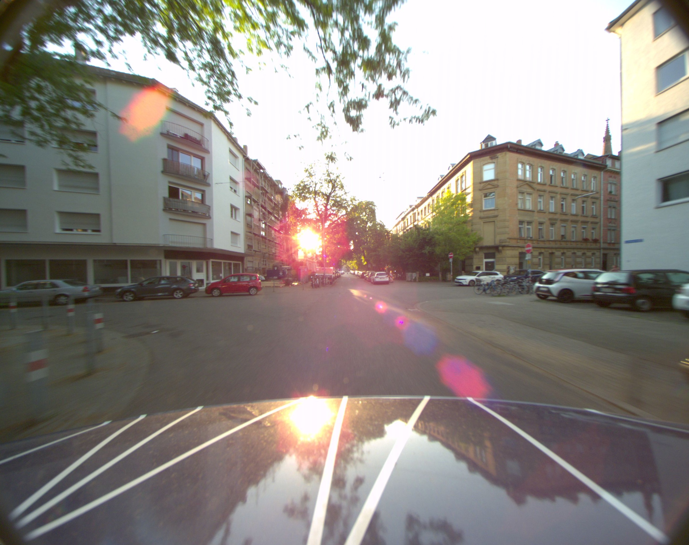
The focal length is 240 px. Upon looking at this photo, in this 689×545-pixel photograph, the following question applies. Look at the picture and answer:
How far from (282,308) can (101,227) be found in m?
15.5

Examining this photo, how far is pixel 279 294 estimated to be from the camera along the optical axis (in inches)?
706

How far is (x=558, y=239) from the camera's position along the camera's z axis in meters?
29.9

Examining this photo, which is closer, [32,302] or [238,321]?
[238,321]

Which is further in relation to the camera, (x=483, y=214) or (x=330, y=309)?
(x=483, y=214)

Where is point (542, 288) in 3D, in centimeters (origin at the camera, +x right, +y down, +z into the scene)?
(915, 60, 1124)

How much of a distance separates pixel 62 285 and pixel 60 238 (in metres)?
4.90

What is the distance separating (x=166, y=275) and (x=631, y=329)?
2419 centimetres

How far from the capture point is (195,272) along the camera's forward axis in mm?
19916

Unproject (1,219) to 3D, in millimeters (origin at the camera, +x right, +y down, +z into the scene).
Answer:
(-21289, -3451, 14974)

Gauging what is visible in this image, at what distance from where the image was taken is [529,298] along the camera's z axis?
1346 cm

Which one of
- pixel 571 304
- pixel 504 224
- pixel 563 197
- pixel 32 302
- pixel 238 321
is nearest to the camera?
pixel 238 321

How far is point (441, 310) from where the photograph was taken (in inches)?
402

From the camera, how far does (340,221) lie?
3612cm

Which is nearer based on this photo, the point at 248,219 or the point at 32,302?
the point at 32,302

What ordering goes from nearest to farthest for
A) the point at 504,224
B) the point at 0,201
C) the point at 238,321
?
the point at 238,321 < the point at 0,201 < the point at 504,224

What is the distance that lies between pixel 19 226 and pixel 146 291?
9.64m

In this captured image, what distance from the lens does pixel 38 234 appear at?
15.3 m

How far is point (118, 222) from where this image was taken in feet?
54.5

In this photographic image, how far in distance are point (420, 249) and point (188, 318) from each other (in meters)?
24.9

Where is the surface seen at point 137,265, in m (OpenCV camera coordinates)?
(-19.53, -0.86, 22.69)

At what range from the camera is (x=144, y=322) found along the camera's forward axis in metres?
8.82

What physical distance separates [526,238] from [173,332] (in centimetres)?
3371
